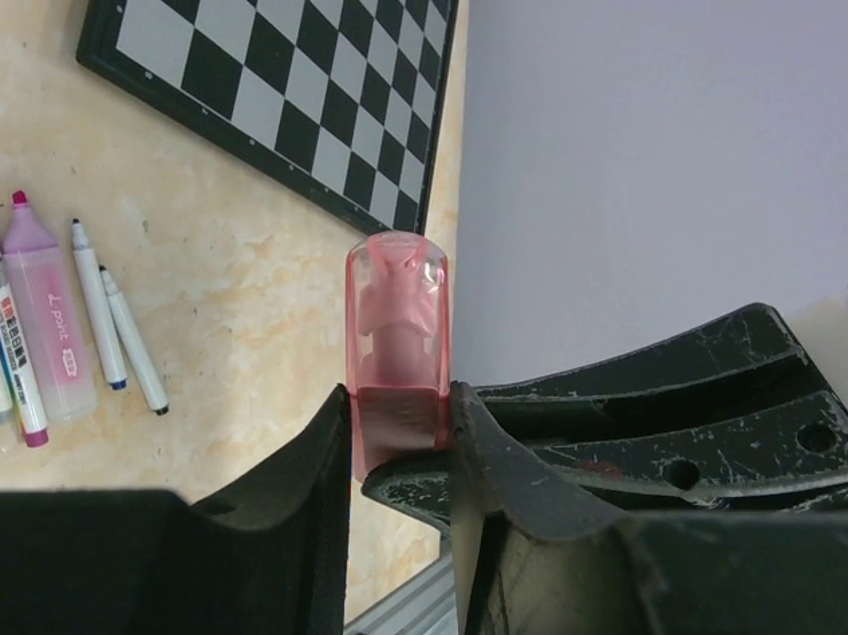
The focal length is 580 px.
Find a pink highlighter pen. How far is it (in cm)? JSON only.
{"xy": [34, 255], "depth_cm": 24.6}
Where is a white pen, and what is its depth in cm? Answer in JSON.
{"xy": [121, 314], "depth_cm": 28.8}
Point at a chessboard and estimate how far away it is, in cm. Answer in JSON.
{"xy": [302, 79], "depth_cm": 37.2}
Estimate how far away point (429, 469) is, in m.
0.148
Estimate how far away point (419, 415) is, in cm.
13.7
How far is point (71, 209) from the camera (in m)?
0.271
